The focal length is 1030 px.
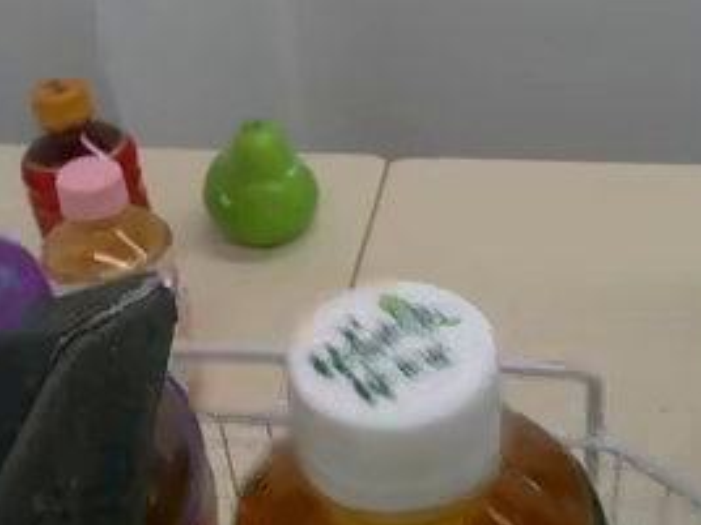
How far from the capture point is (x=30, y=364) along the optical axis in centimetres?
7.8

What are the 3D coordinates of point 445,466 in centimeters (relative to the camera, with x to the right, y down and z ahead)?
(1.3, 2.7, 13.8)

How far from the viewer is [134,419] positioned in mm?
92

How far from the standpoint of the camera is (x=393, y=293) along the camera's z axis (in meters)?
0.145

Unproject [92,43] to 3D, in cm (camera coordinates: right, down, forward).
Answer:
(-22.7, -19.6, 92.6)

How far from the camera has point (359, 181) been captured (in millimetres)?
682

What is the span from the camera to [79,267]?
1.586 feet

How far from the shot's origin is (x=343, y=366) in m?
0.137

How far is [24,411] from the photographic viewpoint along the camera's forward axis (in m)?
0.073

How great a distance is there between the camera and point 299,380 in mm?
138

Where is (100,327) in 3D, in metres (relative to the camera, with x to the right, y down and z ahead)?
(-0.020, 0.005, 0.086)

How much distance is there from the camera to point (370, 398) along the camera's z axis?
0.437ft
